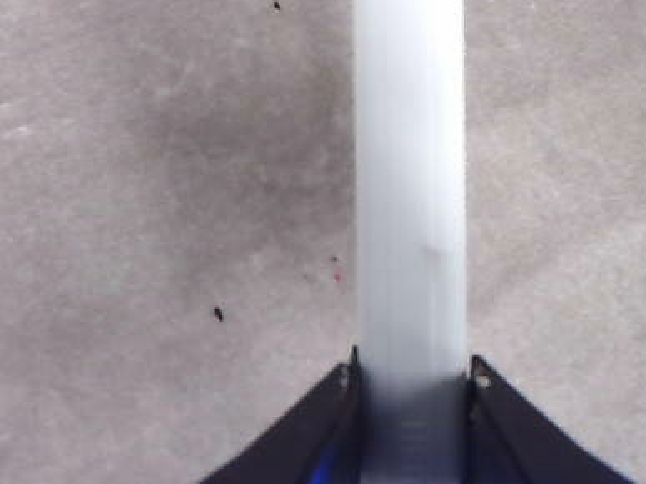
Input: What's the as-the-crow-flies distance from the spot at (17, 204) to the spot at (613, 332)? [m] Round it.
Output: Approximately 0.21 m.
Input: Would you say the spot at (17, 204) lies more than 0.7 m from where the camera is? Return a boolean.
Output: false
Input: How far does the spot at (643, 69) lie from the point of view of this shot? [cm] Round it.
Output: Close to 29 cm.
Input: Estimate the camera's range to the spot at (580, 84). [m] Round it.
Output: 0.29 m or so.
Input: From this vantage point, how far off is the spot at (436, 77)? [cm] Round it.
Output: Estimated at 12 cm.
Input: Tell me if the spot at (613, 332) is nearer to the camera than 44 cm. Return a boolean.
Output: true
